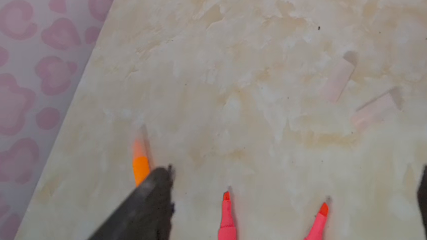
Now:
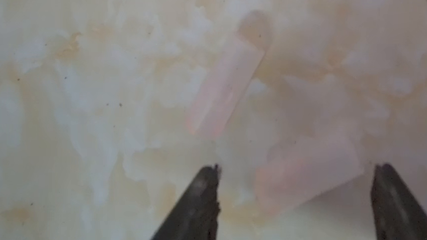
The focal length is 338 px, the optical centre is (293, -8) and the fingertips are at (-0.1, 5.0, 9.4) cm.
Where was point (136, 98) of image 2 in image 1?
[295, 94]
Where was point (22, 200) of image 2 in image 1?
[239, 147]
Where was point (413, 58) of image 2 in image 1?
[421, 64]
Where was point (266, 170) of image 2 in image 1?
[356, 119]
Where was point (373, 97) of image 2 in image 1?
[404, 82]
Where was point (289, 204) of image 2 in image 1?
[367, 133]
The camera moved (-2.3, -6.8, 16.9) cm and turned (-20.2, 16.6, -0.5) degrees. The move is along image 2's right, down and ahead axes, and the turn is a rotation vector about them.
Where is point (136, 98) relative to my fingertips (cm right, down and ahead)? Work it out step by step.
Same point in image 1: (295, 94)
Lens distortion: small
Corrected for the turn = (295, 94) rotated by (20.2, -16.6, 0.5) degrees = (195, -28)
Shift in y = -28 - 98 = -126 px
Pixels from centre = -28 - (-8) = -20 px
Depth = (focal length · move down - pixels from centre · move ahead) / shift = (338 · (-6.8) - (-20) · 16.9) / (-126) = (-2298.4 - (-338)) / (-126) = -1960.4 / (-126) = 15.6 cm
Right of the camera ≈ -7.3 cm
Down from the camera ≈ 4.6 cm
Offset = (right, down, depth) - fingertips = (-7.3, 4.6, 15.6) - (-0.1, 5.0, 9.4) = (-7.2, -0.4, 6.2) cm
Would closing now pinch that exact spot? no
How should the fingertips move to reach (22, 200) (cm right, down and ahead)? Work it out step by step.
Same point in image 1: (239, 147)
Lens distortion: small
Corrected for the turn = (239, 147) rotated by (20.2, -16.6, 0.5) degrees = (139, 24)
Shift in y = 24 - 200 = -176 px
Pixels from centre = 24 - (-8) = 32 px
Depth = (focal length · move down - pixels from centre · move ahead) / shift = (338 · (-6.8) - 32 · 16.9) / (-176) = (-2298.4 - 540.8) / (-176) = -2839.2 / (-176) = 16.1 cm
Right of the camera ≈ -13.0 cm
Down from the camera ≈ 9.3 cm
Offset = (right, down, depth) - fingertips = (-13.0, 9.3, 16.1) - (-0.1, 5.0, 9.4) = (-12.9, 4.3, 6.7) cm
Would closing now pinch that exact spot? no
